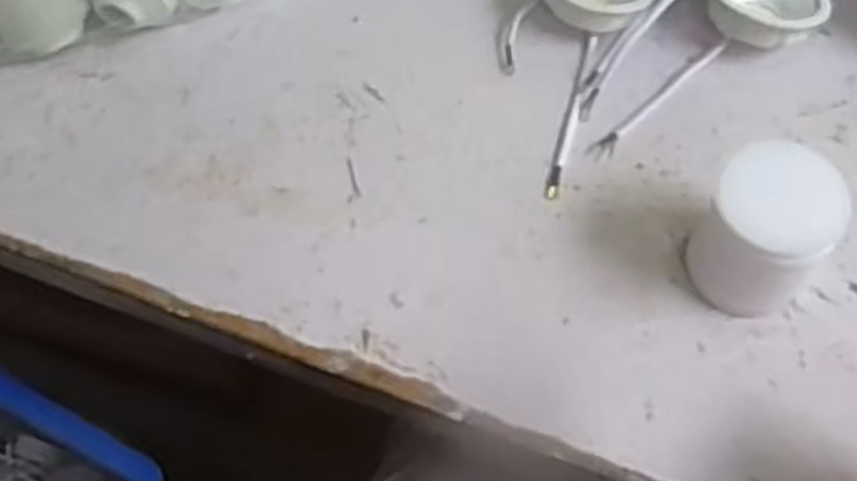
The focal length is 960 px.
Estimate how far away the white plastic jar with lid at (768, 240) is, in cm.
47.8
